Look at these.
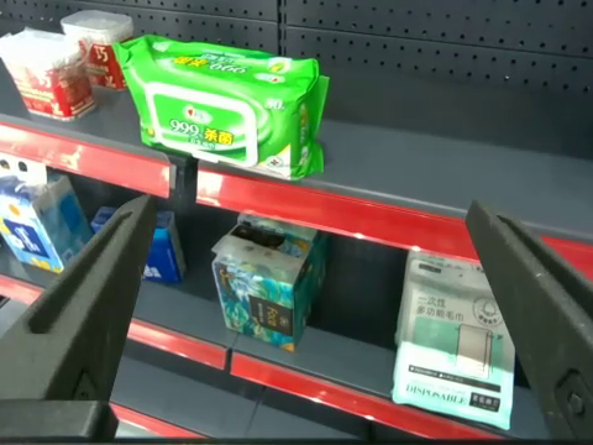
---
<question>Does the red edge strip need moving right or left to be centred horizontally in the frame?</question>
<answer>right</answer>
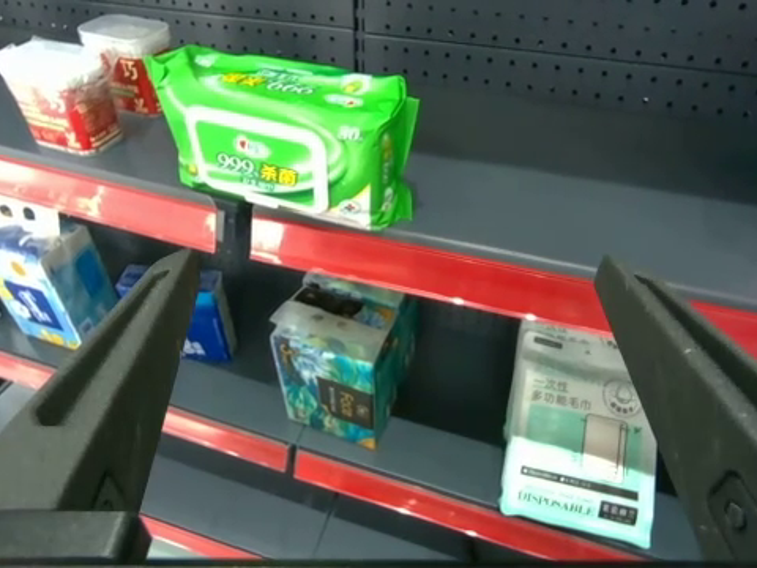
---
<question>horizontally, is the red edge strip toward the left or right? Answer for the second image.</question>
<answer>left</answer>
